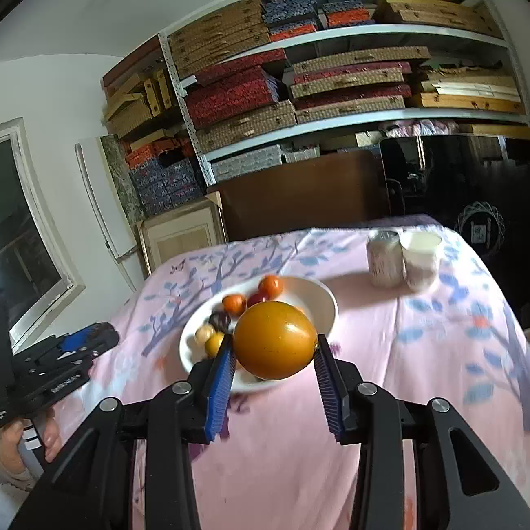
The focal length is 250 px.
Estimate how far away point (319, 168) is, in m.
1.11
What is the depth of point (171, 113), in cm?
124.2
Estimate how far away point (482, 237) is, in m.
0.91
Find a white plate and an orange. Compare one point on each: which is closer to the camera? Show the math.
White plate: pixel (306, 293), depth ≈ 43.3 cm
Orange: pixel (274, 339), depth ≈ 10.1 cm
Comparison: 10.1 < 43.3
Answer: orange
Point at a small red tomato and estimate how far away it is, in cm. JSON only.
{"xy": [270, 285], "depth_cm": 44.5}
